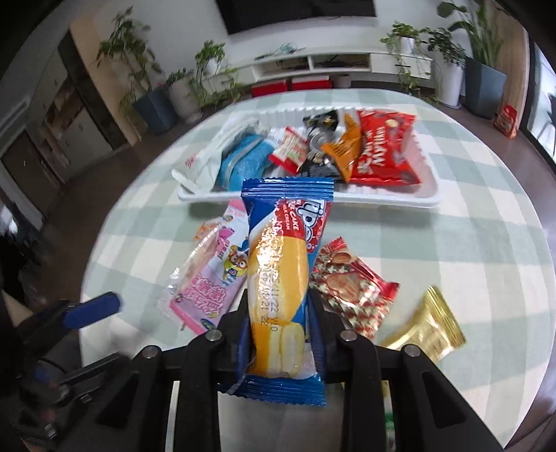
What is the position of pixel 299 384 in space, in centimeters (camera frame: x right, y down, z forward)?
(1.0, 7.6, 8.3)

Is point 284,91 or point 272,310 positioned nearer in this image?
point 272,310

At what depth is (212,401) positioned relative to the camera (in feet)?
0.139

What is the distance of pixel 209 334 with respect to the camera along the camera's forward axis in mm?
74

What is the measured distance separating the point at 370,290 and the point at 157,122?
252.6 centimetres

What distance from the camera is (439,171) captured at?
194 millimetres

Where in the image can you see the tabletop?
[471,225]

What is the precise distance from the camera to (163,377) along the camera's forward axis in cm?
5.4

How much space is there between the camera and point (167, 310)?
169mm

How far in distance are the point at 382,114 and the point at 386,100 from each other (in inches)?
7.19

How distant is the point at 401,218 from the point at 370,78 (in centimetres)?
206.6

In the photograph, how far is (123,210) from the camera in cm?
30.9

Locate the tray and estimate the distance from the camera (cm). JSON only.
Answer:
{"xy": [428, 193], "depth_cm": 15.6}

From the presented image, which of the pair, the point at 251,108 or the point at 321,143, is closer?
the point at 321,143

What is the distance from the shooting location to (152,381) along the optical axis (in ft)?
0.151

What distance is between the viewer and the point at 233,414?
104mm

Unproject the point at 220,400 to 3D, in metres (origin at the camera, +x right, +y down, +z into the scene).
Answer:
(-0.042, 0.125, 0.112)

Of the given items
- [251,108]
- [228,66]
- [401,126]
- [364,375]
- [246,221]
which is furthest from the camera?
[228,66]

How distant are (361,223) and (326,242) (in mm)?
36
